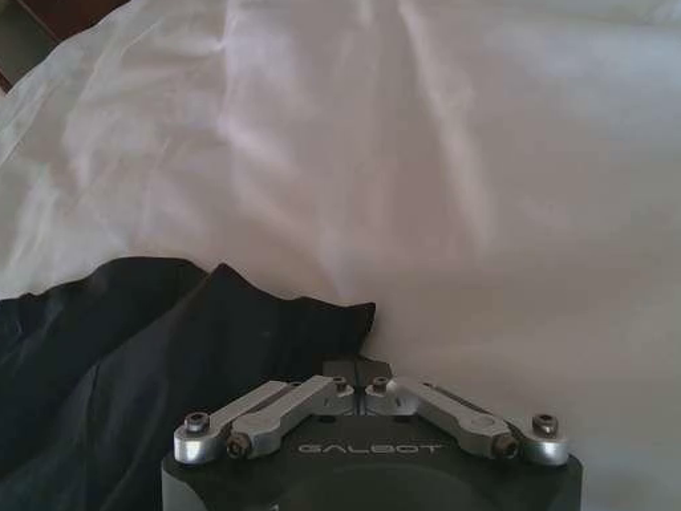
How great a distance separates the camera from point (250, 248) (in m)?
0.29

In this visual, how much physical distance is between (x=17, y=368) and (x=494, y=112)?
0.31 m

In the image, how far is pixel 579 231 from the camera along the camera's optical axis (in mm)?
185

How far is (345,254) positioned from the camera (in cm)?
24.6

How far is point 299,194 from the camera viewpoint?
0.962 feet

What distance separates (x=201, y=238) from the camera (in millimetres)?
322

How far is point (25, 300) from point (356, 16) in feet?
1.05

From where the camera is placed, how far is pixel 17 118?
86.4cm

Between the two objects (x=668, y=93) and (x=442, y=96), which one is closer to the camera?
(x=668, y=93)

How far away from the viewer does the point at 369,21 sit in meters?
0.37

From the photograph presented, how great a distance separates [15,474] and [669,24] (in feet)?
1.27

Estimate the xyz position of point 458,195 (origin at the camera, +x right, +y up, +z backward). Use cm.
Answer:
(5.2, 2.6, -22.8)

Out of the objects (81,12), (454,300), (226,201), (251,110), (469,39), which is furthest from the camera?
(81,12)

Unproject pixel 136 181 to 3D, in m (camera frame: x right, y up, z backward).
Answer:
(-0.169, 0.061, -0.423)

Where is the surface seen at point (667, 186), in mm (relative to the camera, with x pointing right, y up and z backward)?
(112, 24, -179)

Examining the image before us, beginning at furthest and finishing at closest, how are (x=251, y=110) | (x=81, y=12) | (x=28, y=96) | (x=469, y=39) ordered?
1. (x=81, y=12)
2. (x=28, y=96)
3. (x=251, y=110)
4. (x=469, y=39)

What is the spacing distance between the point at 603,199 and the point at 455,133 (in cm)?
8.4

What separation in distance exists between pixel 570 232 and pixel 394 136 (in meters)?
0.12

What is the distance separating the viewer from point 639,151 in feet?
0.64

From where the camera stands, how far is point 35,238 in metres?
0.47

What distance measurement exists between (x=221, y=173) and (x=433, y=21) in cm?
17.0

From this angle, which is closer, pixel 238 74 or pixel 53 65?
pixel 238 74

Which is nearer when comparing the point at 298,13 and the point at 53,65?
the point at 298,13
